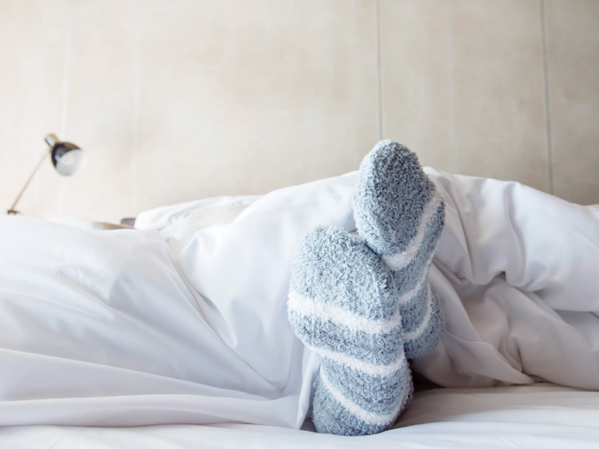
Depth of the bedside lamp @ (60, 161) minus depth of the fuzzy knit sock @ (404, 235)? Measure in m. 0.93 meters.
Tell me how far into the scene the lamp arm @ (26, 184) sits, measured from the camera. Measure in m. 1.63 meters.
Please identify which of pixel (307, 251) and pixel (309, 88) is nearest the camera. Pixel (307, 251).
I need the actual distance from the bedside lamp @ (60, 161) to the fuzzy knit sock @ (404, 235), not the on-screen one. Measure in m. 1.18 meters.
What is the distance between the camera and pixel (221, 34)? Measure in m. 1.75 meters.
Please verify whether the lens is less than 1 meter from pixel (111, 182). No.
Any idea how far the lamp arm @ (26, 184) is from pixel (111, 182)? Measure in m. 0.23 meters.
